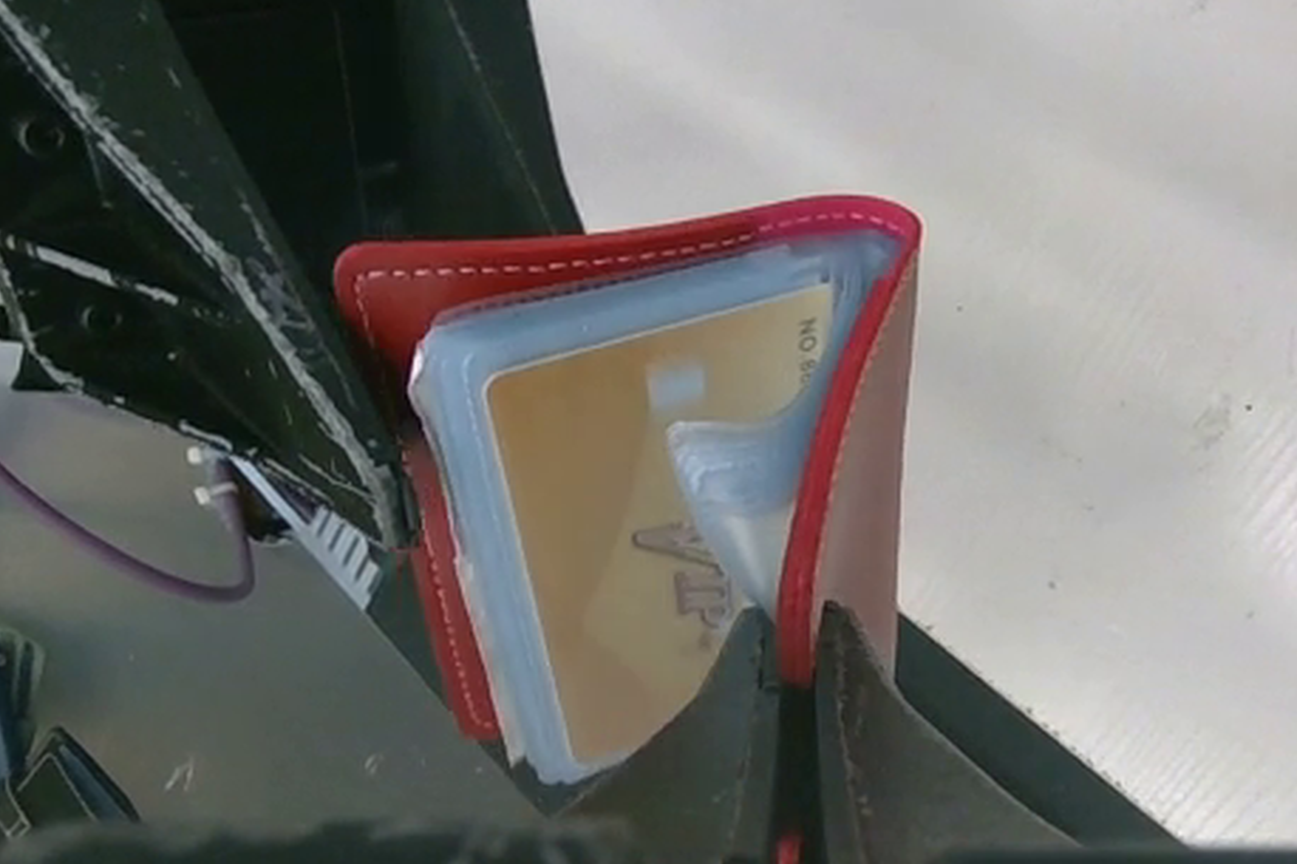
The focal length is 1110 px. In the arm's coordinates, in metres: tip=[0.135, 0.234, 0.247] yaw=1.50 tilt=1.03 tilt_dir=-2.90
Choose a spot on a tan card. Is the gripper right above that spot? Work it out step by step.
Tan card: pixel (627, 542)
Where the gripper would land: (1142, 603)
Offset right in the picture ≈ -0.026 m
Offset up in the picture ≈ 0.011 m
Picture right, in the arm's axes = (cos(yaw), sin(yaw)) = (cos(1.50), sin(1.50)) = (0.071, 0.997)
Picture up, in the arm's axes = (-sin(yaw), cos(yaw)) = (-0.997, 0.071)
Move = offset right * picture right + offset up * picture up = -0.026 * (0.071, 0.997) + 0.011 * (-0.997, 0.071) = (-0.013, -0.025) m
New position = tip + move = (0.135, 0.234) + (-0.013, -0.025) = (0.122, 0.209) m
Length of the move = sqrt((-0.013)^2 + (-0.025)^2) = 0.028 m
Lined up (within 0.02 m)? 0.028 >= 0.02, so no
